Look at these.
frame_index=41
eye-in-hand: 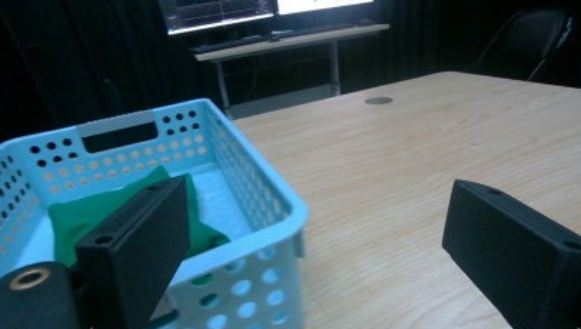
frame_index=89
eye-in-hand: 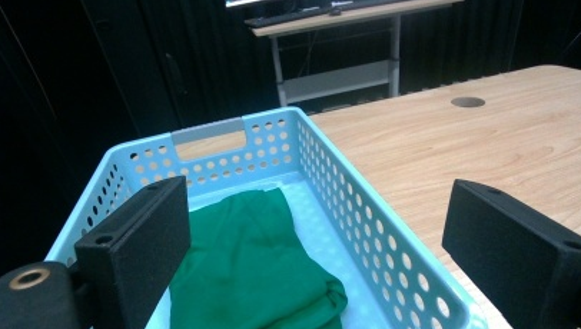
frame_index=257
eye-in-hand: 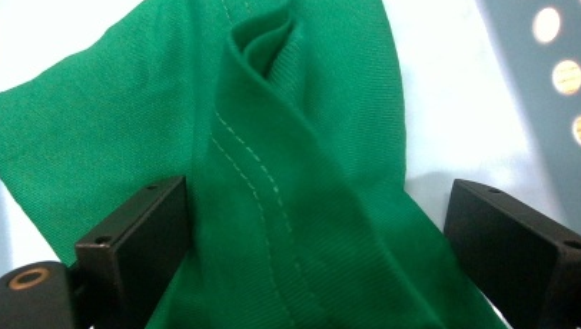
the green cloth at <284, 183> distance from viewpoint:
86 millimetres
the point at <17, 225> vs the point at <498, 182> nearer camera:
the point at <498, 182>
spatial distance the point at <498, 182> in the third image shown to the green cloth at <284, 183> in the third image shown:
70 millimetres
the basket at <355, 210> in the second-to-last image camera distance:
232 millimetres
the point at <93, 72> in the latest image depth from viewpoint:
101 millimetres
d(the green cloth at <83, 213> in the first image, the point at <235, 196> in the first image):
129 millimetres
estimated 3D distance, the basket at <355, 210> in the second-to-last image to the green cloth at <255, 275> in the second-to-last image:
87 millimetres
